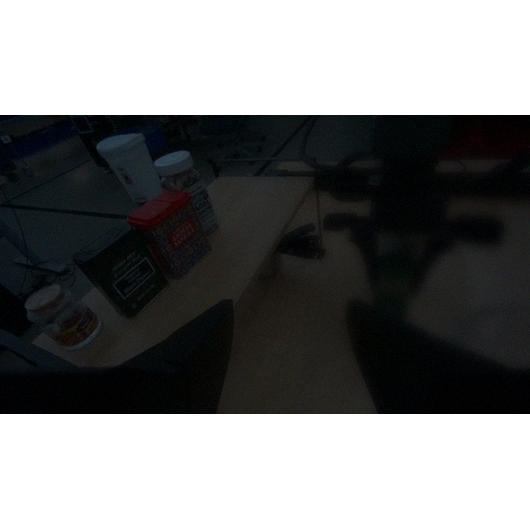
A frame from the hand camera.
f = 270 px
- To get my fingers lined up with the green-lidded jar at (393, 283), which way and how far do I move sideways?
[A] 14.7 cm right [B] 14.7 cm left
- A
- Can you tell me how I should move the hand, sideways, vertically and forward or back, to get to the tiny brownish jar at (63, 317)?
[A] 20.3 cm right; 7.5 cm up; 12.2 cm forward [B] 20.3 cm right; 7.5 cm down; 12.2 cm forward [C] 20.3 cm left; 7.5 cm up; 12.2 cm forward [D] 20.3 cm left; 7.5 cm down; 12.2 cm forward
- D
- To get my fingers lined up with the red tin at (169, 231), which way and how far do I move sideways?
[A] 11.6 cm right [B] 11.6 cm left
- B
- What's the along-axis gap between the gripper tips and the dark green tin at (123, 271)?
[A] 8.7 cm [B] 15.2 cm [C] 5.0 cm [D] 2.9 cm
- B
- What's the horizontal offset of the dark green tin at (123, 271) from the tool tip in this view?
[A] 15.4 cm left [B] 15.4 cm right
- A
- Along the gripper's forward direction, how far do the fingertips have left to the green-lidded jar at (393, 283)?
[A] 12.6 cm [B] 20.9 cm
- B
